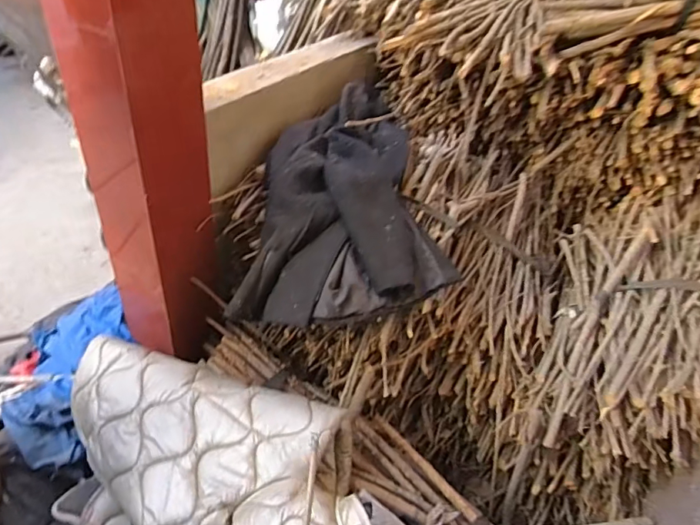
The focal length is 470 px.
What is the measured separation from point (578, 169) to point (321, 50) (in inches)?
36.71

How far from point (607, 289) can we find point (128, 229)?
3.975 ft

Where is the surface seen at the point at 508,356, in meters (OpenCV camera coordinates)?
(0.415, 0.251, 1.269)

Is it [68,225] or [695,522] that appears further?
[68,225]

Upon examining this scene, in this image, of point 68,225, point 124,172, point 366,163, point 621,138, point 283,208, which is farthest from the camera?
point 68,225

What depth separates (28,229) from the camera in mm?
2288

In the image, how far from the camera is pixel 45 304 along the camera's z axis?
1852mm

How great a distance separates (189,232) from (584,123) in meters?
1.251

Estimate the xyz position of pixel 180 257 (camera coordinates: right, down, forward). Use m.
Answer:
(-0.440, -0.013, 1.195)

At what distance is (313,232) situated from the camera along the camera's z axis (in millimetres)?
1135

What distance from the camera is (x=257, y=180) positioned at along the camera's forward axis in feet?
4.414

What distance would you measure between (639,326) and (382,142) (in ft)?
2.650

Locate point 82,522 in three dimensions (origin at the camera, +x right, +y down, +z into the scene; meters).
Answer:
(-0.588, 0.569, 0.972)

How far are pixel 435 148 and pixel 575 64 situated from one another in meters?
0.475

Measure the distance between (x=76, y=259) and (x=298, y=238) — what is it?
1.515 metres

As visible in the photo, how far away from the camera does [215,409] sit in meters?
1.015

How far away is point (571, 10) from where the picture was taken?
146.5cm

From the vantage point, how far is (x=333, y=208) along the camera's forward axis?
44.94 inches

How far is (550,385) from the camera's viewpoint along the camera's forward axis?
119.3cm

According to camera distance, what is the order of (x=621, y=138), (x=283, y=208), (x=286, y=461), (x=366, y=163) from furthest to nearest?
(x=621, y=138) > (x=366, y=163) > (x=283, y=208) > (x=286, y=461)

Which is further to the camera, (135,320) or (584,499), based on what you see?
(135,320)

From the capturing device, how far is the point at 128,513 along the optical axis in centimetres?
94.2

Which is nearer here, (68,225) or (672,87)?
(672,87)
